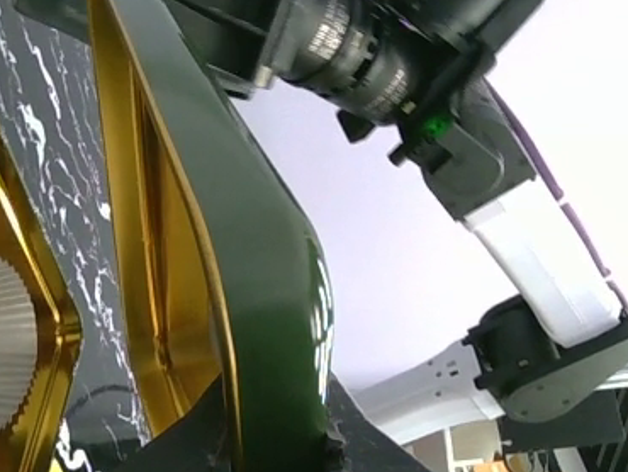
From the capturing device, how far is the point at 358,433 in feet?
0.327

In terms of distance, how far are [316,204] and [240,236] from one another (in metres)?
0.746

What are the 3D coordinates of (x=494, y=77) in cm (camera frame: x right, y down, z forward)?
(20.1, -17.5, 76.2)

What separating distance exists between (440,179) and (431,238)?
0.495m

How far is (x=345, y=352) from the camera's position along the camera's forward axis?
3.261 ft

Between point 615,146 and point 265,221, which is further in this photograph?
point 615,146

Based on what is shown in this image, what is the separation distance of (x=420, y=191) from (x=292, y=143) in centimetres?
17.4

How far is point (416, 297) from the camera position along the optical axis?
94.3 cm

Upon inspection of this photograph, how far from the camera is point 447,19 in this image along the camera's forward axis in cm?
35.1

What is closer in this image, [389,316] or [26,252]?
[26,252]

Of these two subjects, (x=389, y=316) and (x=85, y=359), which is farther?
(x=389, y=316)

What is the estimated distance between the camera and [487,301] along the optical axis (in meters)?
0.961

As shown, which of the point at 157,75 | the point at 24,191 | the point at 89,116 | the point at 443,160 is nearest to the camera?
the point at 157,75

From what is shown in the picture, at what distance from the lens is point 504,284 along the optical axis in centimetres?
94.5

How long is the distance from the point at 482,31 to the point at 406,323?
0.653 meters

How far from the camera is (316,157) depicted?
809 mm

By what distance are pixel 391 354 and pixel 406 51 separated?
2.296 ft

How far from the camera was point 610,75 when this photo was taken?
77.2 centimetres

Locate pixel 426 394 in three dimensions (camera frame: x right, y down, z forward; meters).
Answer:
(0.101, 0.143, 0.587)

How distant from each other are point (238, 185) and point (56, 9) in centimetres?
23.5

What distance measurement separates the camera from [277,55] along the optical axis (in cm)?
29.4

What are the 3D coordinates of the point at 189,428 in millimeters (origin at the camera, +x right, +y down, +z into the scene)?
(-19, 30, 99)

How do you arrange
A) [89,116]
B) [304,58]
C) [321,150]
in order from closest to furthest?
[304,58] → [89,116] → [321,150]
